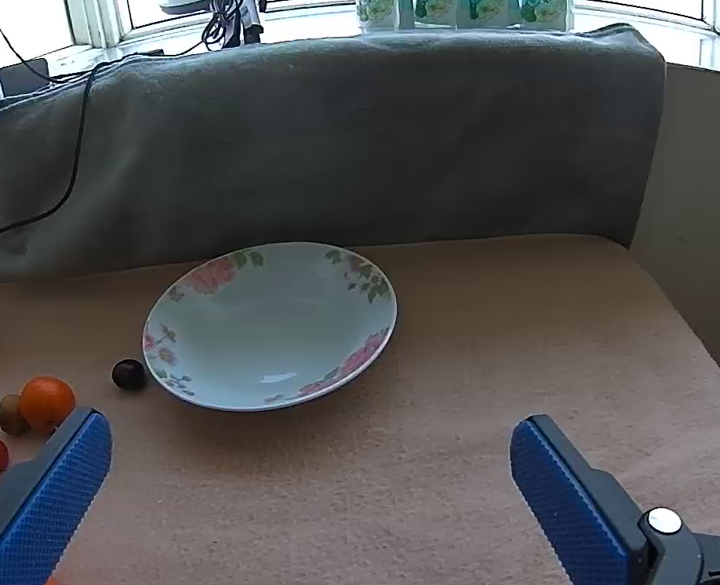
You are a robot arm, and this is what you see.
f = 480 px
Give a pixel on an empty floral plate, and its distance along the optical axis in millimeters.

(x=270, y=326), 357 mm

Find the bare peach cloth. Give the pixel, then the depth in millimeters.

(x=344, y=528), 228 mm

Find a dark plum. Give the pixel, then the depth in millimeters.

(x=129, y=373), 311 mm

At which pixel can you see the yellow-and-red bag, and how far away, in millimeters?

Not in the image

